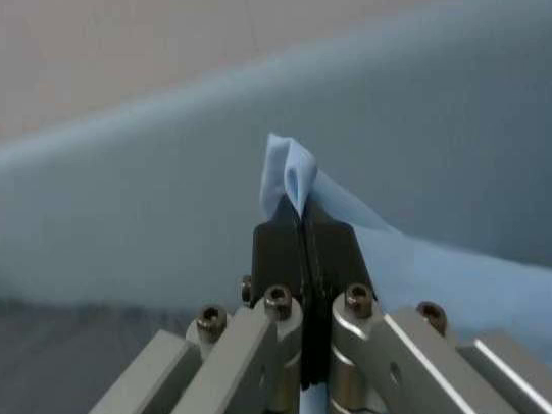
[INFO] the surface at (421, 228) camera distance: 57 centimetres
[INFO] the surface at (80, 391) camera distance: 57 centimetres
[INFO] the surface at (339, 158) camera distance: 56 centimetres
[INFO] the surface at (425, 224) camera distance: 57 centimetres
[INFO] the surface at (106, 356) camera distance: 62 centimetres
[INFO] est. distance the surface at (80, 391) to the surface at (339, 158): 55 centimetres
